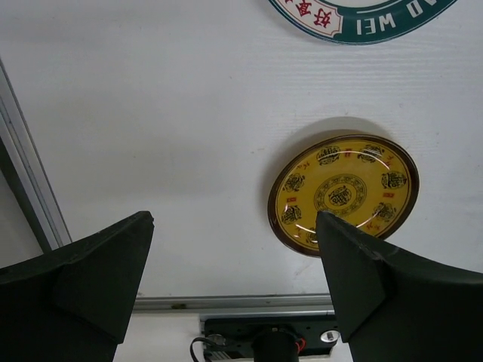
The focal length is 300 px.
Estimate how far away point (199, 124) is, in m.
0.261
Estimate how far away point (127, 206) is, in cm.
30.5
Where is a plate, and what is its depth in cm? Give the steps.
Position in the image: (361, 177)
Edges: (267, 212), (417, 172)
Span in the image = √((417 - 267)² + (212 - 172)²) = 155 px
Real span ≈ 14.8 cm
Depth = focal length × real span / span in the image = 300 × 14.8 / 155 = 28.6 cm
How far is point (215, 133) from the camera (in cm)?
26.6
